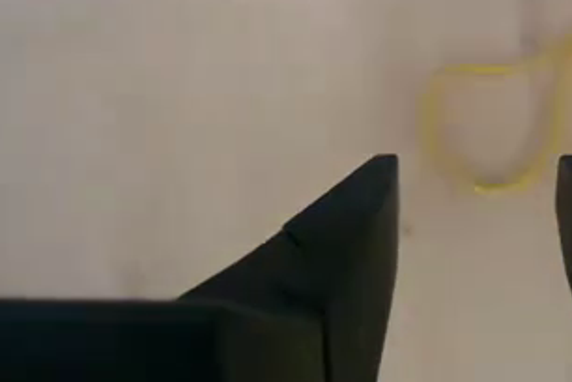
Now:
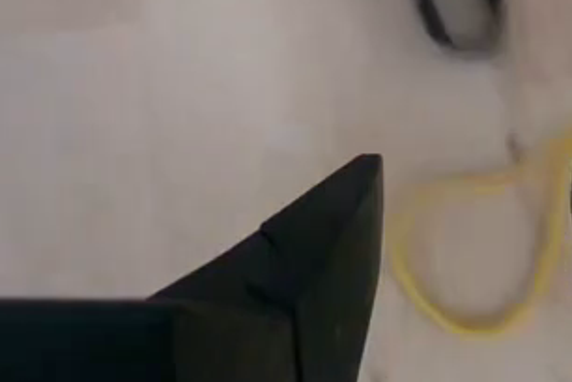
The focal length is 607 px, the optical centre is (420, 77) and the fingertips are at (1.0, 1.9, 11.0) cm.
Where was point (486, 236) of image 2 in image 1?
[500, 113]
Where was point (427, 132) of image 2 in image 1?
[454, 22]
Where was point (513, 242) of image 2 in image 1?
[521, 120]
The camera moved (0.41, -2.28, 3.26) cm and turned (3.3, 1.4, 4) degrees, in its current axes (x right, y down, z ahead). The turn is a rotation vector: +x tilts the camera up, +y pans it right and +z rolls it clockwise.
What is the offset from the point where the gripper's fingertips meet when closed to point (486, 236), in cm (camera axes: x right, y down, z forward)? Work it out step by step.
Same point in image 1: (500, 113)
Lens distortion: small
With the camera's turn undone = (500, 113) rotated by (-3.3, -1.4, -4) degrees = (489, 143)
Parallax in y = 143 − 236 = -93 px
Pixels from centre = 143 − 77 = 66 px
Depth = (focal length × move down − pixels from centre × move ahead) / parallax = (607 × (-2.28) − 66 × 3.26) / (-93) = (-1383.96 − 215.16) / (-93) = -1599.12 / (-93) = 17.2 cm
Right of the camera = (x − centre x) × depth / focal length = (486 − 420) × 17.2 / 607 = 1.9 cm
Down from the camera = (y − centre y) × depth / focal length = (236 − 77) × 17.2 / 607 = 4.5 cm
Offset = (right, down, depth) − fingertips = (1.9, 4.5, 17.2) − (1.0, 1.9, 11.0) = (0.9, 2.6, 6.2) cm
Is that point where the fingertips would close? no
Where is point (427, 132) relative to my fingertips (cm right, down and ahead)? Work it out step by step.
Same point in image 1: (454, 22)
Lens distortion: small
With the camera's turn undone = (454, 22) rotated by (-3.3, -1.4, -4) degrees = (436, 55)
Parallax in y = 55 − 132 = -77 px
Pixels from centre = 55 − 77 = -22 px
Depth = (focal length × move down − pixels from centre × move ahead) / parallax = (607 × (-2.28) − (-22) × 3.26) / (-77) = (-1383.96 − (-71.72)) / (-77) = -1312.24 / (-77) = 17.0 cm
Right of the camera = (x − centre x) × depth / focal length = (427 − 420) × 17.0 / 607 = 0.2 cm
Down from the camera = (y − centre y) × depth / focal length = (132 − 77) × 17.0 / 607 = 1.5 cm
Offset = (right, down, depth) − fingertips = (0.2, 1.5, 17.0) − (1.0, 1.9, 11.0) = (-0.8, -0.4, 6.0) cm
Is that point where the fingertips would close? no
